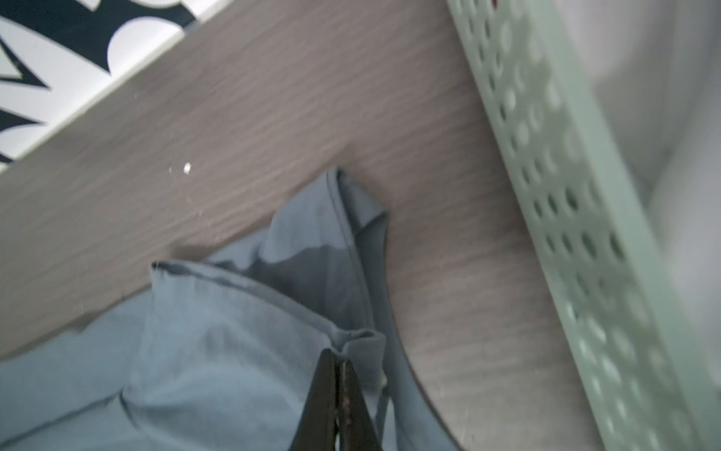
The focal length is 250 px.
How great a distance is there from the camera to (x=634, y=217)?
0.191 feet

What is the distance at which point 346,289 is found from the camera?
0.492ft

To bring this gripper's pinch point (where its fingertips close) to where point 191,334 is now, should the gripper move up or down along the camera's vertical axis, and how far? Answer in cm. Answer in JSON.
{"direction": "down", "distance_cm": 2.1}

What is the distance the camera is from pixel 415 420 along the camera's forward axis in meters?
0.14

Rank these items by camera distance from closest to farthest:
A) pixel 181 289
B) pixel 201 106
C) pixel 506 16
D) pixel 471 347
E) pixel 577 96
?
pixel 577 96 < pixel 506 16 < pixel 471 347 < pixel 181 289 < pixel 201 106

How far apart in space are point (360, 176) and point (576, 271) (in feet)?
0.37

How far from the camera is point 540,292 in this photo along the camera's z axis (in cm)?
12.7

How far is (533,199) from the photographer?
0.11m

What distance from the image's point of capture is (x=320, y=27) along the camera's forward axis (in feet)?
0.58

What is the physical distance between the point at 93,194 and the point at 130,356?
0.16 m

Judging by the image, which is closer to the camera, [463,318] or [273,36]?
[463,318]

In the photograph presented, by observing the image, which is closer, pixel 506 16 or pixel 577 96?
pixel 577 96

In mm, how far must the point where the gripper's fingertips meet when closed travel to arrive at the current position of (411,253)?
76

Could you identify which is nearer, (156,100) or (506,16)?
(506,16)

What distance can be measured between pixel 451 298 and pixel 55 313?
1.269ft

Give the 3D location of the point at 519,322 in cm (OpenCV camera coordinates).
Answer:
(8.9, 4.5, 12.9)

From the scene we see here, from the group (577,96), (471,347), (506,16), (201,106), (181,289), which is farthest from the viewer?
(201,106)

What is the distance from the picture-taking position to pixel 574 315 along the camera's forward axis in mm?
105

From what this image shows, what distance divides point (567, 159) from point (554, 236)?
0.123 feet

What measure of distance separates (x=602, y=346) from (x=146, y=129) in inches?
13.18

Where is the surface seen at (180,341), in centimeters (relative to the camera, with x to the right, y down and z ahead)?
(-12.2, 7.8, 18.6)

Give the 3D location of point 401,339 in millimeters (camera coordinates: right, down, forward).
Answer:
(33, 62, 148)

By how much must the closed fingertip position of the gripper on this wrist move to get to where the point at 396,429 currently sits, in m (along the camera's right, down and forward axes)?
(0.030, 0.059, 0.052)

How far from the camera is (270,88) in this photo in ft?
0.62

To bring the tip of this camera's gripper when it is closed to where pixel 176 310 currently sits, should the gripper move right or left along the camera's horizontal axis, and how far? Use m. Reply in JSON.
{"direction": "left", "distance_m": 0.125}

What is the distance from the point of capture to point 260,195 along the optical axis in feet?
0.61

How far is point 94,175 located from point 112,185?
1.24 inches
